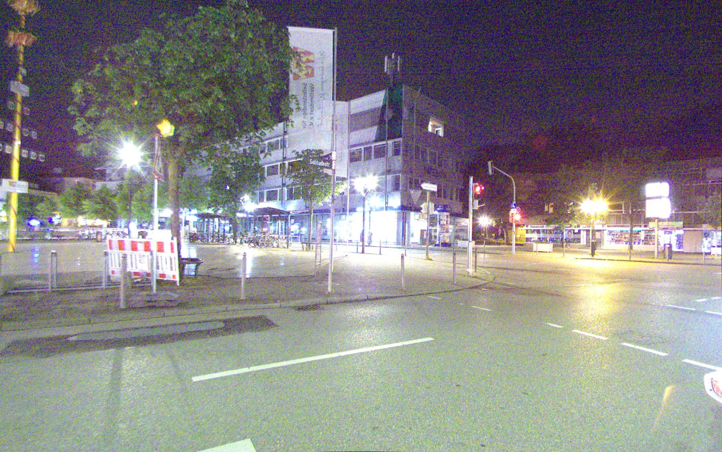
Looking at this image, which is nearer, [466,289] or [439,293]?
[439,293]

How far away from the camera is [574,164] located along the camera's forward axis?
171ft

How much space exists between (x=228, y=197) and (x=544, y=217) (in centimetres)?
3533

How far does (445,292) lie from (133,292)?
683cm

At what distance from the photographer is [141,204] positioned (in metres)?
55.5

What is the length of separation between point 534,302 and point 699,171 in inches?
1920

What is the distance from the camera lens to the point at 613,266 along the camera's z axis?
1769cm

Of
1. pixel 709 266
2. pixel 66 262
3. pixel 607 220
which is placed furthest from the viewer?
pixel 607 220

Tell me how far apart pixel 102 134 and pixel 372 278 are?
7.46m

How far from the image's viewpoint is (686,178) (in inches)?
1670

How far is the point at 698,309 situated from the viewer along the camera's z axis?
7.37 meters

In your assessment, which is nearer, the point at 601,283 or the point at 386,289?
the point at 386,289

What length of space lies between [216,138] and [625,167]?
43855 mm

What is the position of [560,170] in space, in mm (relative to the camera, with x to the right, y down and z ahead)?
(24002, -6835, 45268)

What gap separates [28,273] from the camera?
9734 millimetres

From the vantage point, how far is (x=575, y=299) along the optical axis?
836 centimetres

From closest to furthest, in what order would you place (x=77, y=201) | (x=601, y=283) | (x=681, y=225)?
(x=601, y=283) → (x=681, y=225) → (x=77, y=201)

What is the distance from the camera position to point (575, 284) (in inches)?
427

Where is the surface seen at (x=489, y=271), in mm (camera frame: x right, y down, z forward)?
(4766, 1535, 14080)

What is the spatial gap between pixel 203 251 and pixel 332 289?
12246 millimetres

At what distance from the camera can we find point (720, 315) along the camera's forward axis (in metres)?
6.90

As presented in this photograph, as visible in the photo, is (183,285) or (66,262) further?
(66,262)

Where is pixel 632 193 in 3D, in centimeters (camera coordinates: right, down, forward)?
(2915, -371, 4017)
